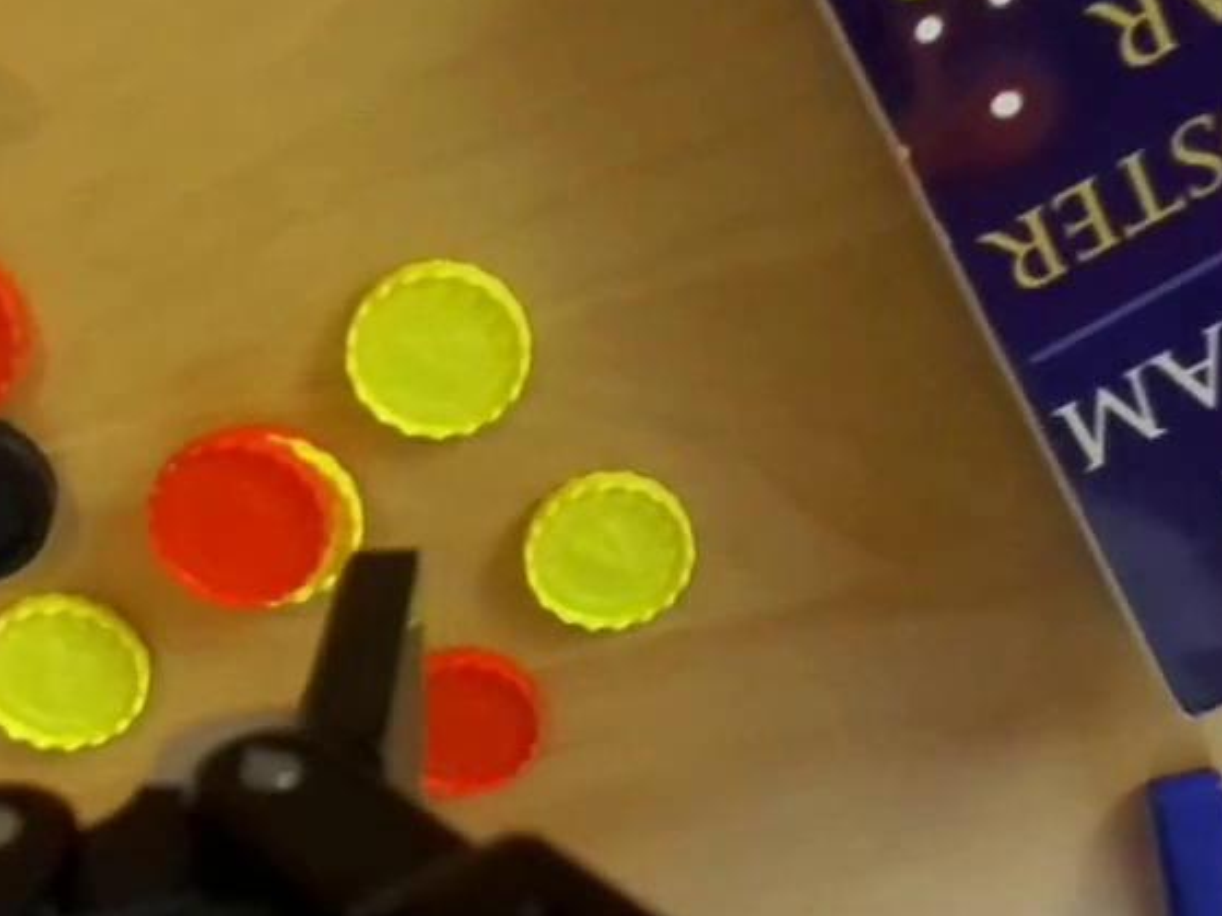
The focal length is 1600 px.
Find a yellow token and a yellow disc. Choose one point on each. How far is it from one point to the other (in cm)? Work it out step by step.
Yellow token: at (438, 335), depth: about 27.7 cm
Yellow disc: at (60, 663), depth: about 29.8 cm
Gap across the image: about 9.4 cm
Depth gap = 29.8 - 27.7 = 2.1 cm
Distance = sqrt(gap across the image^2 + depth gap^2) = sqrt(9.4^2 + 2.1^2) = 9.6 cm
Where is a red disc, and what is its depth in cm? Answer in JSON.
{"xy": [477, 691], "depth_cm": 30.9}
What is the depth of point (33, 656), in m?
0.296
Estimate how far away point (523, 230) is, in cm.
27.4
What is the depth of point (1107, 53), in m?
0.243
